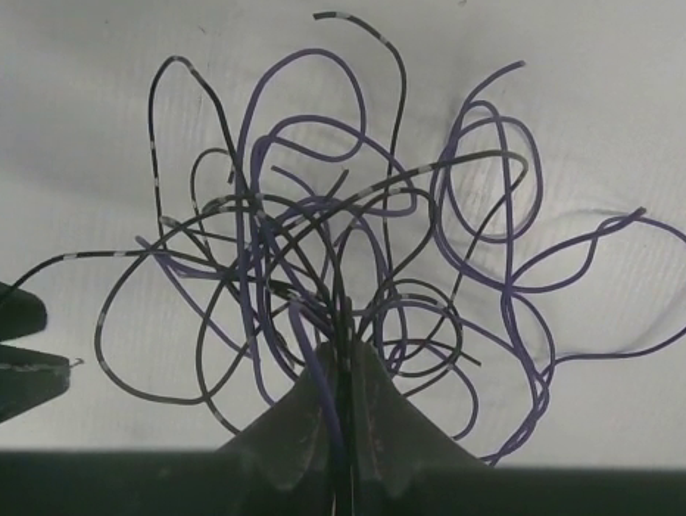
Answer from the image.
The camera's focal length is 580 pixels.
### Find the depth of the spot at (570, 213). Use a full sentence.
The distance between the lens and the spot at (570, 213) is 9.1 in.

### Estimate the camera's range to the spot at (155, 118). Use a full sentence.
The camera is separated from the spot at (155, 118) by 9.5 in.

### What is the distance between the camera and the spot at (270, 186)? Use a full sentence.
Looking through the camera, the spot at (270, 186) is about 9.6 in away.

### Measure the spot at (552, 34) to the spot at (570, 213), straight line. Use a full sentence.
Between the spot at (552, 34) and the spot at (570, 213), the distance is 2.7 in.

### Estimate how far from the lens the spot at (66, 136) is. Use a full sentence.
The spot at (66, 136) is at a depth of 9.6 in.

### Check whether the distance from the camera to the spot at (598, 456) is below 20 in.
yes

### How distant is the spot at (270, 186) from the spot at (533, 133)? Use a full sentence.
Taking depth into account, the spot at (533, 133) and the spot at (270, 186) are 4.3 in apart.

